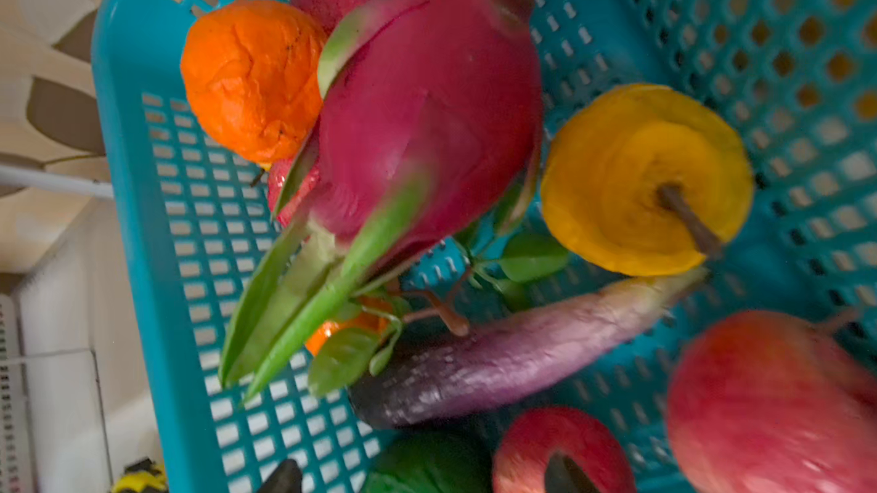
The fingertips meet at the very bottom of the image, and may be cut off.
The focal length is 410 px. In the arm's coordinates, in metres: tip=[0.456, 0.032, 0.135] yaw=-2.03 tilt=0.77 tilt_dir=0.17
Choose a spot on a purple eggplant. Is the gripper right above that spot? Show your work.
Purple eggplant: at (510, 353)
Where the gripper would land: (530, 398)
Offset right in the image ≈ -0.005 m
Offset up in the image ≈ 0.017 m
Image right, in the arm's axes = (cos(yaw), sin(yaw)) = (cos(-2.03), sin(-2.03)) = (-0.443, -0.896)
Image up, in the arm's axes = (-sin(yaw), cos(yaw)) = (0.896, -0.443)
Move = offset right · image right + offset up · image up = -0.005 · (-0.443, -0.896) + 0.017 · (0.896, -0.443) = (0.017, -0.003) m
Goal = tip + move = (0.456, 0.032) + (0.017, -0.003) = (0.473, 0.029) m
Length of the move = √(0.017² + (-0.003)²) = 0.017 m
Lined up (within 0.02 m)? 0.017 < 0.02, so yes
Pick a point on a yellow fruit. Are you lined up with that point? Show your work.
Yellow fruit: at (646, 180)
Where the gripper would land: (530, 398)
Offset right in the image ≈ 0.049 m
Offset up in the image ≈ 0.069 m
Image right, in the arm's axes = (cos(yaw), sin(yaw)) = (cos(-2.03), sin(-2.03)) = (-0.443, -0.896)
Image up, in the arm's axes = (-sin(yaw), cos(yaw)) = (0.896, -0.443)
Move = offset right · image right + offset up · image up = 0.049 · (-0.443, -0.896) + 0.069 · (0.896, -0.443) = (0.040, -0.074) m
Goal = tip + move = (0.456, 0.032) + (0.040, -0.074) = (0.496, -0.042) m
Length of the move = √(0.040² + (-0.074)²) = 0.084 m
Lined up (within 0.02 m)? 0.084 ≥ 0.02, so no
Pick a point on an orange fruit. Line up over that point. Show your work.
Orange fruit: at (254, 79)
Where the gripper would land: (530, 398)
Offset right in the image ≈ -0.089 m
Offset up in the image ≈ 0.123 m
Image right, in the arm's axes = (cos(yaw), sin(yaw)) = (cos(-2.03), sin(-2.03)) = (-0.443, -0.896)
Image up, in the arm's axes = (-sin(yaw), cos(yaw)) = (0.896, -0.443)
Move = offset right · image right + offset up · image up = -0.089 · (-0.443, -0.896) + 0.123 · (0.896, -0.443) = (0.150, 0.025) m
Goal = tip + move = (0.456, 0.032) + (0.150, 0.025) = (0.606, 0.057) m
Length of the move = √(0.150² + 0.025²) = 0.152 m
Lined up before the move (within 0.02 m)? 0.152 ≥ 0.02, so no
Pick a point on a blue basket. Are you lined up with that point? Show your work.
Blue basket: at (140, 208)
Where the gripper would land: (530, 398)
Offset right in the image ≈ -0.167 m
Offset up in the image ≈ 0.080 m
Image right, in the arm's axes = (cos(yaw), sin(yaw)) = (cos(-2.03), sin(-2.03)) = (-0.443, -0.896)
Image up, in the arm's axes = (-sin(yaw), cos(yaw)) = (0.896, -0.443)
Move = offset right · image right + offset up · image up = -0.167 · (-0.443, -0.896) + 0.080 · (0.896, -0.443) = (0.146, 0.114) m
Goal = tip + move = (0.456, 0.032) + (0.146, 0.114) = (0.602, 0.146) m
Length of the move = √(0.146² + 0.114²) = 0.185 m
Lined up (within 0.02 m)? 0.185 ≥ 0.02, so no
